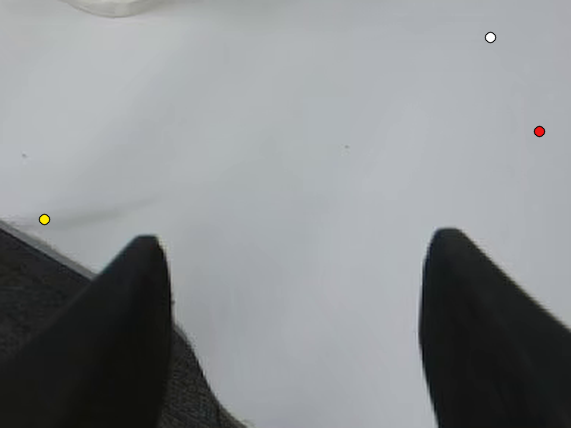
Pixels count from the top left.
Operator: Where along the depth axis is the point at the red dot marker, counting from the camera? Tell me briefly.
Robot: The camera is 41.2 cm from the point at the red dot marker.
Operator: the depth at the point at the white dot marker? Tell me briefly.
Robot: The camera is 45.5 cm from the point at the white dot marker.
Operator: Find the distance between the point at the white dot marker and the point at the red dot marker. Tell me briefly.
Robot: roughly 8.0 cm
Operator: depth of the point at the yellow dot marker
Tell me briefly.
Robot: 40.8 cm or so.
